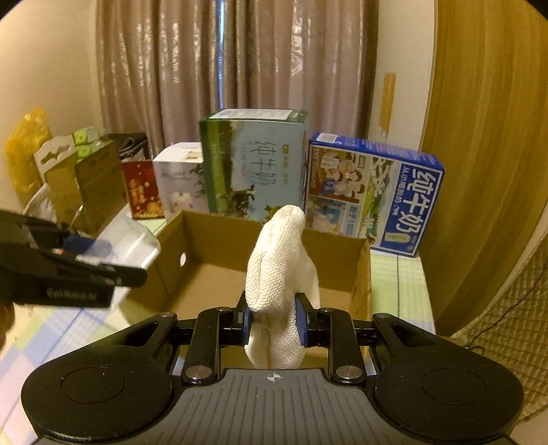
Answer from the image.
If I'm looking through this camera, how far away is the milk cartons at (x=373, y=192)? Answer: Approximately 19.4 inches.
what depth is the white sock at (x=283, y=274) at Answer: It's 4.6 inches away.
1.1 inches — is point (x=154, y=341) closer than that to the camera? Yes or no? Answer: No
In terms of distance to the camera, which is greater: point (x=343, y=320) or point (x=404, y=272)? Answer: point (x=404, y=272)
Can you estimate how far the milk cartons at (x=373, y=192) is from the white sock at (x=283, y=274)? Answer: About 17.3 inches.
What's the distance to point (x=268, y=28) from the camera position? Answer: 39.7 inches or so.
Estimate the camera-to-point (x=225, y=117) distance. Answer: It's roughly 18.0 inches from the lens.
